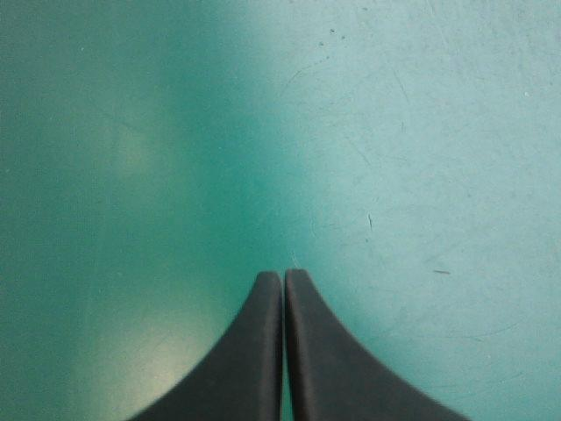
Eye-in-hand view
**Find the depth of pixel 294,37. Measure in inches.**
It's roughly 13.1 inches from the lens.

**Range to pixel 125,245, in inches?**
I'd estimate 11.8 inches.

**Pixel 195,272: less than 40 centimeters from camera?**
yes

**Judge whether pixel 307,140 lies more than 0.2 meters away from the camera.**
yes

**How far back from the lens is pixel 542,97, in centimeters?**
Somewhere near 28.7 centimeters.

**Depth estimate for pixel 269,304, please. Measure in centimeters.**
I'd say 9.6 centimeters.

